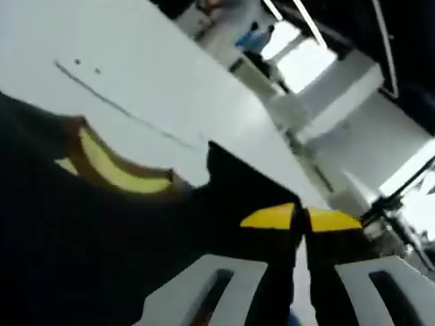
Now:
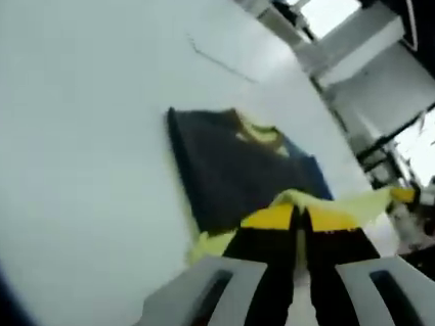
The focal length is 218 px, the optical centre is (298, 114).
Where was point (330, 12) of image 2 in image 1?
[306, 66]
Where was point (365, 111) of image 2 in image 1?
[351, 168]
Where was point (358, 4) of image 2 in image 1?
[335, 56]
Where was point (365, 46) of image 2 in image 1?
[345, 98]
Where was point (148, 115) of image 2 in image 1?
out of view
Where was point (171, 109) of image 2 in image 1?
out of view
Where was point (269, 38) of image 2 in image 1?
[228, 81]
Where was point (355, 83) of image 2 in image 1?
[336, 138]
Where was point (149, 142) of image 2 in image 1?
out of view
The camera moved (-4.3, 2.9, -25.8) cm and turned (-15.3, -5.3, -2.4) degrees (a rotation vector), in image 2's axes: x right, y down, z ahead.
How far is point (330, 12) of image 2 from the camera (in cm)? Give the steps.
Same point in image 1: (306, 66)
Lens distortion: too large to triangulate
Depth ~ 495.7 cm
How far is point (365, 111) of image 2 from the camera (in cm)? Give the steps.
Same point in image 1: (351, 168)
Lens distortion: small
With the camera's turn undone = (351, 168) rotated by (15.3, 5.3, 2.4) degrees = (370, 112)
Shift in x = 370 - 365 = 5 px, too small to triangulate
Depth ~ 455.5 cm
